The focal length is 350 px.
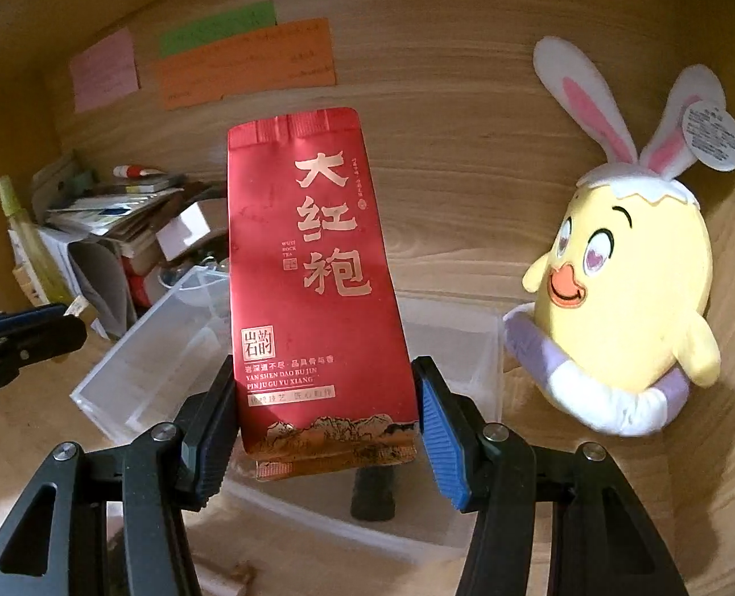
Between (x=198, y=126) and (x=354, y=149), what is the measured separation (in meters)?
0.286

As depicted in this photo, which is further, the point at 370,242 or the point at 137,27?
the point at 137,27

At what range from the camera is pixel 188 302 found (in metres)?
0.280

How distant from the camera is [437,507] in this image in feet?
0.649

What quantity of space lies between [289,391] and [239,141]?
9.5 centimetres

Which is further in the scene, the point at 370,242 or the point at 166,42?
the point at 166,42

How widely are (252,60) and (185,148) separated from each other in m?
0.136

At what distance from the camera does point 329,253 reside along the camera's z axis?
0.114 metres

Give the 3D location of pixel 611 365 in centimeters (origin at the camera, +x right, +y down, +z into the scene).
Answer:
(14.8, 4.2, 17.1)

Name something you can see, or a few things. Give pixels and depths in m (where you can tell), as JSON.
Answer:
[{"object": "yellow bunny-eared plush", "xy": [629, 287]}, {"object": "bin", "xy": [134, 378], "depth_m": 0.224}, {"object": "upright red tea packet", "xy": [316, 287], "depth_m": 0.109}]

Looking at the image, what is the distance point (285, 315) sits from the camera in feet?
0.344

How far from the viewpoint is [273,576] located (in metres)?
0.160

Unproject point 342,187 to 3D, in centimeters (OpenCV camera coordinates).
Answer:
(-0.8, -4.0, 12.1)

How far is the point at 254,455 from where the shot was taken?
95mm

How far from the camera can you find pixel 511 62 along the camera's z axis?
0.216 m

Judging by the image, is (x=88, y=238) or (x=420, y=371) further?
(x=88, y=238)

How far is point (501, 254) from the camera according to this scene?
0.326m

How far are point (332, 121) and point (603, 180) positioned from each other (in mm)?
179
